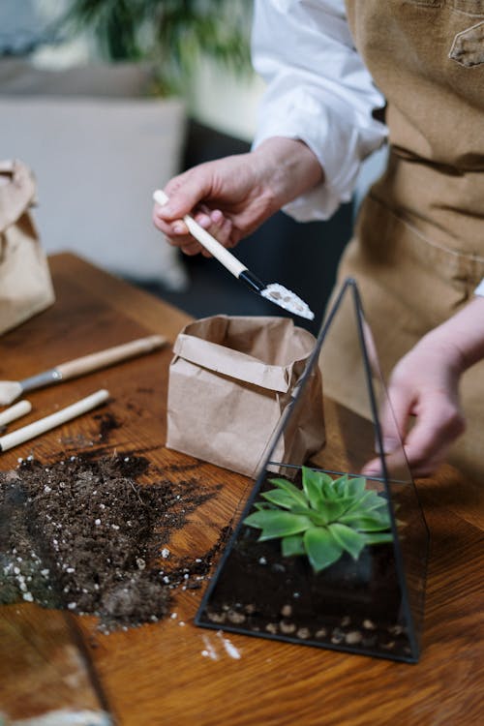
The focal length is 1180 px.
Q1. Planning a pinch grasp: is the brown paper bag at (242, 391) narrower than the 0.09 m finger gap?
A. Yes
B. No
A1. B

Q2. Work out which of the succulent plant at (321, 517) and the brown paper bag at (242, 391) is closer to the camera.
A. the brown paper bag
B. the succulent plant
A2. B

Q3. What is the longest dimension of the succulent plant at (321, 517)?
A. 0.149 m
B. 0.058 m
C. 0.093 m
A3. C

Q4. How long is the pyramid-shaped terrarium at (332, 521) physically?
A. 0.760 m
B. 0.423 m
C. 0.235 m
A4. C

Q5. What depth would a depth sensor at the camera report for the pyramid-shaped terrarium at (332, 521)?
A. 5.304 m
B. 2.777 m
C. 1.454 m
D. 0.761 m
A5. D

